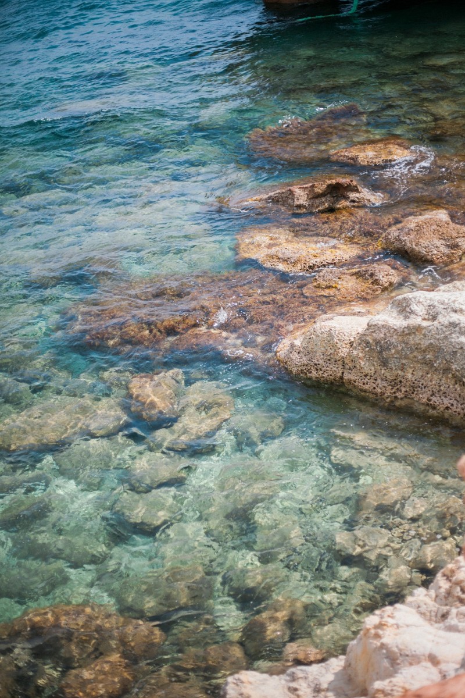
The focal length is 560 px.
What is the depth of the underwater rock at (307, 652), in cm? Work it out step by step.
Endpoints: (282, 653), (327, 652)
Actual size ≈ 29.3 cm
Size in the image = sqrt((327 - 282)^2 + (653 - 652)^2) = 45 px
Depth = focal length * actual size / size in the image = 560 * 29.3 / 45 = 364.6 cm
